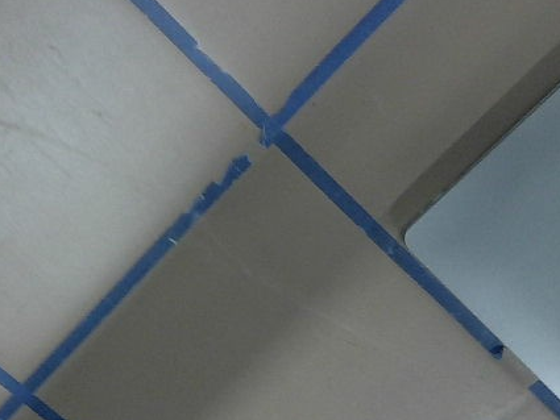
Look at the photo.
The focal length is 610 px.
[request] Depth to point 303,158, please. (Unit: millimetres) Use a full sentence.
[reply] The distance from the camera to point 303,158 is 370 mm.
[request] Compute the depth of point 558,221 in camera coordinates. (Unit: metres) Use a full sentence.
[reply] Point 558,221 lies at roughly 0.375 m from the camera.
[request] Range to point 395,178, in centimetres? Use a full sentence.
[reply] Looking through the camera, point 395,178 is about 37.5 cm away.
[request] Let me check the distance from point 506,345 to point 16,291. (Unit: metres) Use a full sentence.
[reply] The 3D distance between point 506,345 and point 16,291 comes to 0.314 m.
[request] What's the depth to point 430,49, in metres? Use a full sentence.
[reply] The estimated depth of point 430,49 from the camera is 0.359 m.
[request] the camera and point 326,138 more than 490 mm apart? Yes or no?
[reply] No
